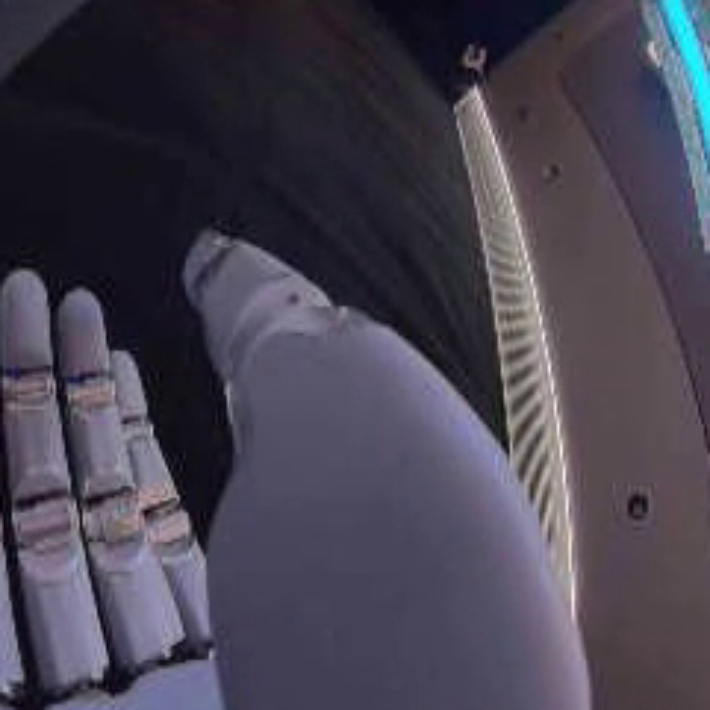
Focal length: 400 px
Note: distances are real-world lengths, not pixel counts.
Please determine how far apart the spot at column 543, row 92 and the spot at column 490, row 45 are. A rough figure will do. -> 61 centimetres
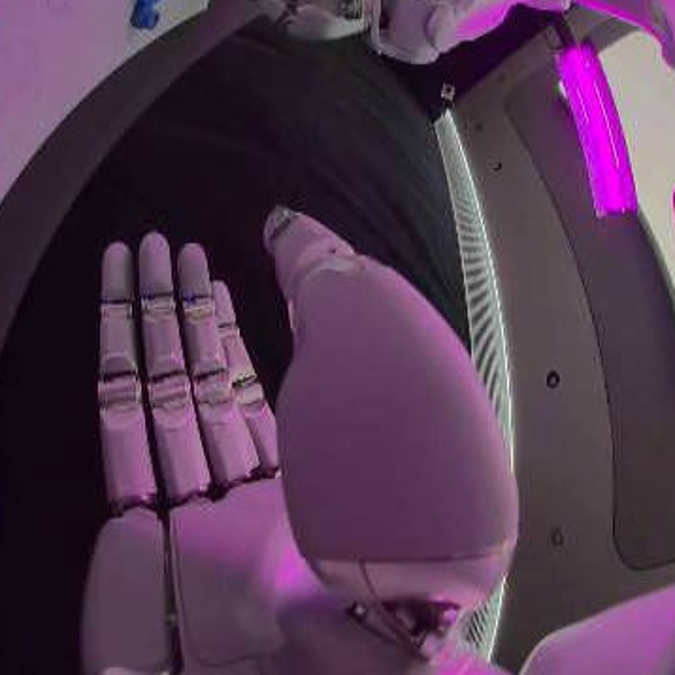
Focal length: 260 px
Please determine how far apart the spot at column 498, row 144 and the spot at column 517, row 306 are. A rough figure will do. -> 117 centimetres
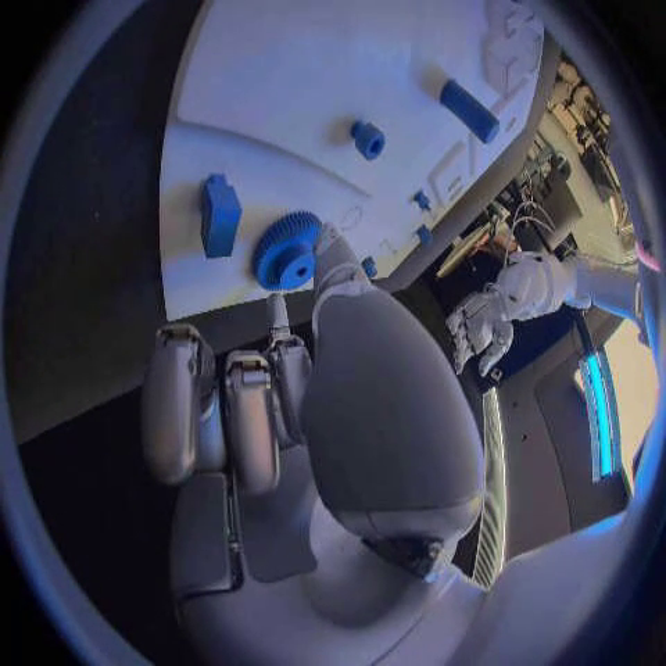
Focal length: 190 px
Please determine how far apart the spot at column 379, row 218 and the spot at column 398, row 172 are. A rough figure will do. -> 5 centimetres
